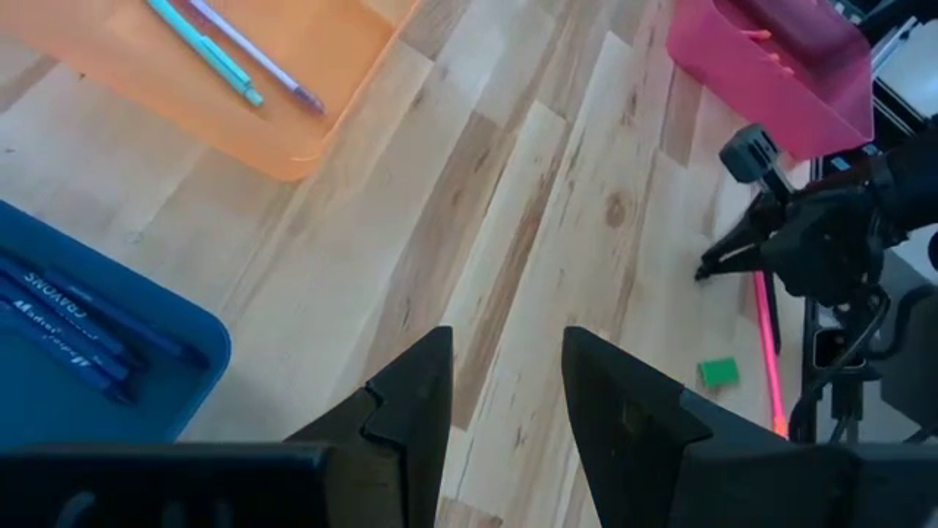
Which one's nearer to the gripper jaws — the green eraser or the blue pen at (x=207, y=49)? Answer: Nearer: the blue pen
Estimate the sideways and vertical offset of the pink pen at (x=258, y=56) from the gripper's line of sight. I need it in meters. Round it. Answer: 0.15 meters left and 0.08 meters up to line up with the pink pen at (x=258, y=56).
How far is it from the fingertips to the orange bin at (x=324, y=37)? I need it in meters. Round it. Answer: Something like 0.32 meters.
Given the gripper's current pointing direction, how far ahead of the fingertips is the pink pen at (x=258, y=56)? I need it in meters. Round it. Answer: Approximately 0.24 meters.
